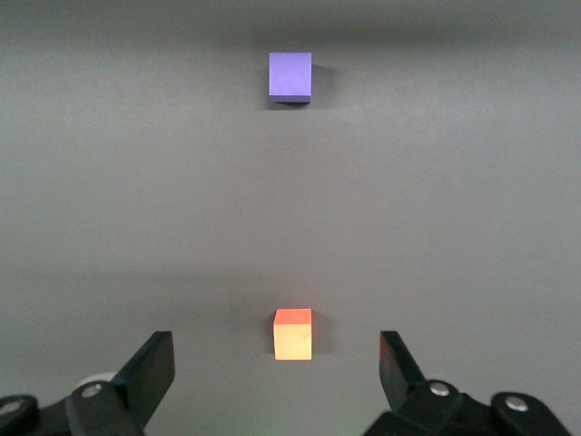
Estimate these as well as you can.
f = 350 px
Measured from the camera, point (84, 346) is 66.2 centimeters away.
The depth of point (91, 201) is 61.5 centimeters.
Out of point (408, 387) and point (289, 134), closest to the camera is point (408, 387).
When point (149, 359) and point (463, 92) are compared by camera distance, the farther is point (463, 92).
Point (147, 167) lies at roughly 60.0 centimeters from the camera.
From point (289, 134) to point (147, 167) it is 24.9 centimeters.
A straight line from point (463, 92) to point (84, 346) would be 80.9 centimeters long.
